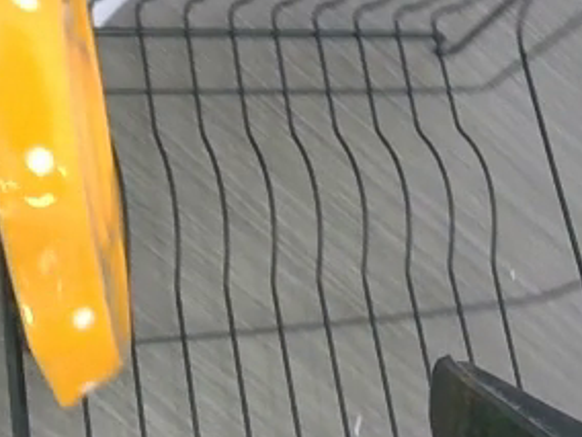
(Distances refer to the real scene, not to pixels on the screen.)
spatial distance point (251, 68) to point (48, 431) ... 23.2 centimetres
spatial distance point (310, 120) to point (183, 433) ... 19.5 centimetres
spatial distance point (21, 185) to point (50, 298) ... 3.6 centimetres
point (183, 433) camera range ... 38.8 centimetres
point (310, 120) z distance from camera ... 47.5 centimetres
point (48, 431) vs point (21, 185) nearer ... point (21, 185)
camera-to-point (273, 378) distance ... 41.7 centimetres
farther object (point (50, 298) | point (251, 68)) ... point (251, 68)
